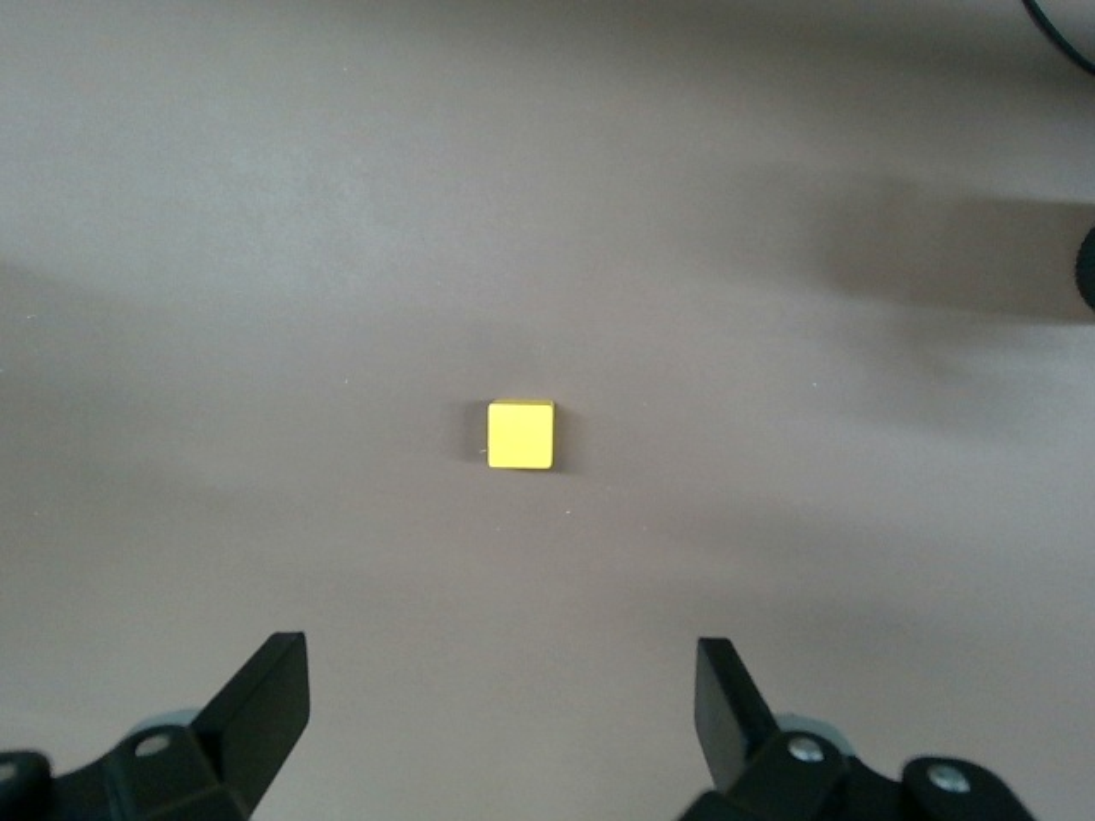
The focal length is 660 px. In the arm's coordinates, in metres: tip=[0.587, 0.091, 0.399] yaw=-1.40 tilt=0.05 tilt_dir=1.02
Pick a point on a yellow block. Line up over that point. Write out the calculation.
Yellow block: at (519, 423)
Spot straight below the gripper: (553, 449)
Gap right in the picture ≈ -0.027 m
Gap up in the picture ≈ 0.022 m
Picture right, in the arm's axes = (cos(yaw), sin(yaw)) = (cos(-1.40), sin(-1.40)) = (0.170, -0.985)
Picture up, in the arm's axes = (-sin(yaw), cos(yaw)) = (0.985, 0.170)
Move = gap right * picture right + gap up * picture up = -0.027 * (0.170, -0.985) + 0.022 * (0.985, 0.170) = (0.017, 0.030) m
New position = tip + move = (0.587, 0.091) + (0.017, 0.030) = (0.604, 0.121) m
Length of the move = sqrt(0.017^2 + 0.030^2) = 0.034 m
Lined up before the move (within 0.02 m)? 0.034 >= 0.02, so no
